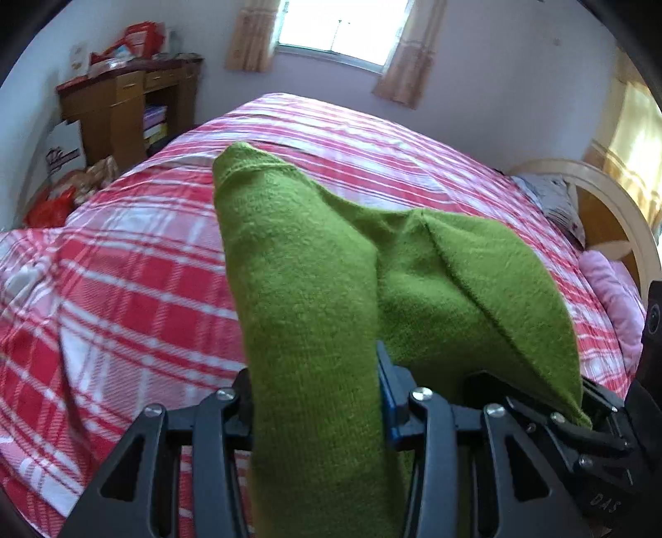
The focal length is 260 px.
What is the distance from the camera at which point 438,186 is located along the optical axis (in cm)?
54.4

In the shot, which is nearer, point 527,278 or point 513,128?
point 527,278

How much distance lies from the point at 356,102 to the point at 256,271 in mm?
2259

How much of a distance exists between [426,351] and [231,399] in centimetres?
8.3

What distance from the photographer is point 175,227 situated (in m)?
0.229

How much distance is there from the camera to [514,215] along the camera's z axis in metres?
0.655

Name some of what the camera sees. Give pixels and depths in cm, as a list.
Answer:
- red plaid bed (124, 290): 17.1 cm

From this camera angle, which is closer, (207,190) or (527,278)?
(527,278)

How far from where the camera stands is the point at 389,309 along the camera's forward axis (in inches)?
4.51

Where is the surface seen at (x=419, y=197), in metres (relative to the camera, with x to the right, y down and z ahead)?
(0.192, -0.168, 0.463)

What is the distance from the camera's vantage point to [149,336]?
157 mm

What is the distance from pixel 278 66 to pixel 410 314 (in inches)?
90.23

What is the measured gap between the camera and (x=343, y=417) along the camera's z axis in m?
0.064

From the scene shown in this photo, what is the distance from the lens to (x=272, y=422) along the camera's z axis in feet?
0.200

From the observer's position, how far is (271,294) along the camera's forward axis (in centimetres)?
7.5

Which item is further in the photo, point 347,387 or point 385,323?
point 385,323

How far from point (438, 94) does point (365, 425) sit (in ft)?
7.945

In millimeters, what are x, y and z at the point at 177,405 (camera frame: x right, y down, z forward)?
(-98, 83, 134)
